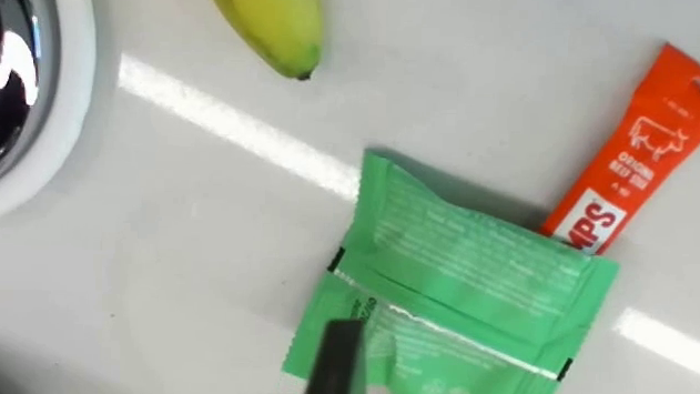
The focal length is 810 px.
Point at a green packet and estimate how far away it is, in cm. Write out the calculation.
Location: (473, 293)
Endpoints: (332, 263), (566, 370)
Span in the image = √((566 - 332)² + (370 - 263)²) = 257 px
Actual span ≈ 9.5 cm
Depth = focal length × actual span / span in the image = 810 × 9.5 / 257 = 29.9 cm
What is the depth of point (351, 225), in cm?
30.2
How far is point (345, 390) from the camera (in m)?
0.13
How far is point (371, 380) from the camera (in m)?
0.30
